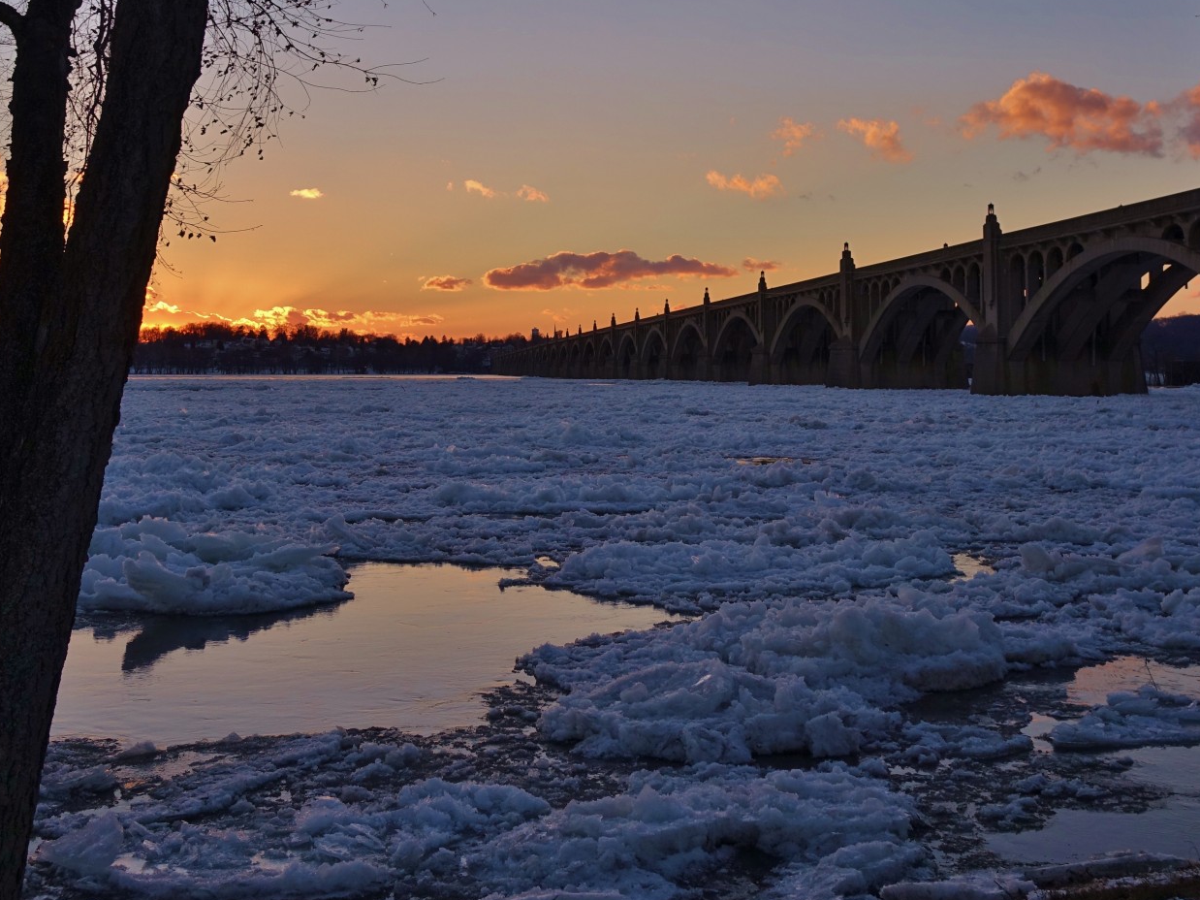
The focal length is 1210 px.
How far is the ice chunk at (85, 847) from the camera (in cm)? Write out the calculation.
Edges: (39, 859), (117, 815)
True size ≈ 31.5 cm
Size in the image = √((117 − 39)² + (859 − 815)²) = 90 px
Distance from the camera = focal length × true size / size in the image = 1210 × 31.5 / 90 = 423.5 cm
